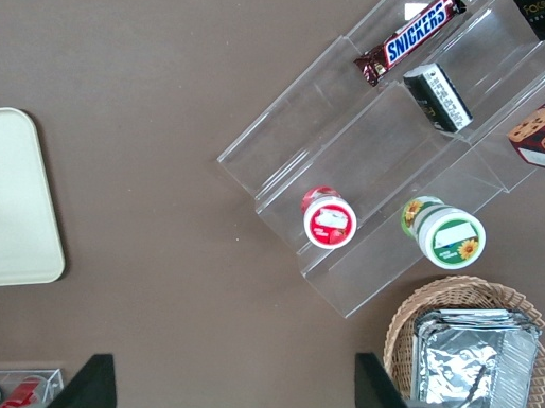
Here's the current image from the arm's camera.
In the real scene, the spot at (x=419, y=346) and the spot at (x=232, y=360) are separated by 0.286 meters, point to point.
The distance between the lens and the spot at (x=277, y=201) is 0.582 meters.
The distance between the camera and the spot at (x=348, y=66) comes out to 0.559 meters.
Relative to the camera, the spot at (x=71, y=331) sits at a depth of 0.660 meters.
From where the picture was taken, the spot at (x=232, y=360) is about 0.671 meters away.
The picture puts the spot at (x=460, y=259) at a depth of 0.380 meters.
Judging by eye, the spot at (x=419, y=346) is 0.593 meters from the camera.
